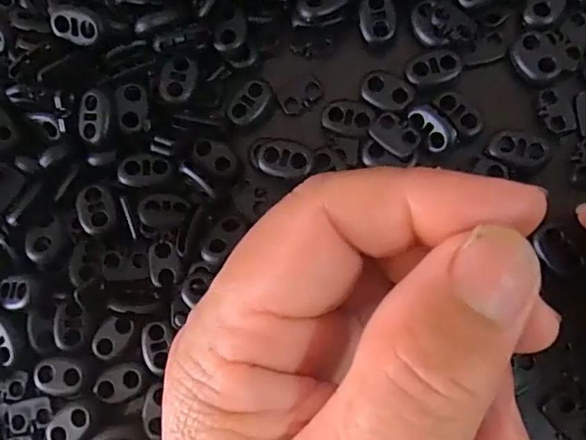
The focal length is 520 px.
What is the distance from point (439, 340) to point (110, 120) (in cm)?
15.5

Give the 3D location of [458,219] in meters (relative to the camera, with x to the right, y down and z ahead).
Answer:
(0.030, 0.000, 0.095)

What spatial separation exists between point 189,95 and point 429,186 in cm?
13.1

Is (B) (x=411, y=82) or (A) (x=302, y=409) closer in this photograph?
(A) (x=302, y=409)

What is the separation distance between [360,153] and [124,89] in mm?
93

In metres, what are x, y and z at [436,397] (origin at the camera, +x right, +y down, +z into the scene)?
(0.022, 0.027, 0.081)

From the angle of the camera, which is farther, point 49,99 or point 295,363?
point 49,99

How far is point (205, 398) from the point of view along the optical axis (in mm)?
95

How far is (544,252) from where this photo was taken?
0.18 metres

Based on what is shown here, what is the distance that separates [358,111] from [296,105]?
0.084 ft

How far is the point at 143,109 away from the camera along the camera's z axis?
0.20m

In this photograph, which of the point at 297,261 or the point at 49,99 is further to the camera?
the point at 49,99

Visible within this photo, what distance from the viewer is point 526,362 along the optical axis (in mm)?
180

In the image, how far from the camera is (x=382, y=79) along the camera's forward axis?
0.650 feet

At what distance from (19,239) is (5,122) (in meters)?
0.04

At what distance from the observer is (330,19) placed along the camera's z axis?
0.20 metres

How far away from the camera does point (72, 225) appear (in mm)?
198

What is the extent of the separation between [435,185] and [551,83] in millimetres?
131

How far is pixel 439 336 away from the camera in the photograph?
8.4 cm

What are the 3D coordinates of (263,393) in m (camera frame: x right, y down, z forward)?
(-0.005, 0.032, 0.095)

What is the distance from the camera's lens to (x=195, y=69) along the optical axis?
203mm
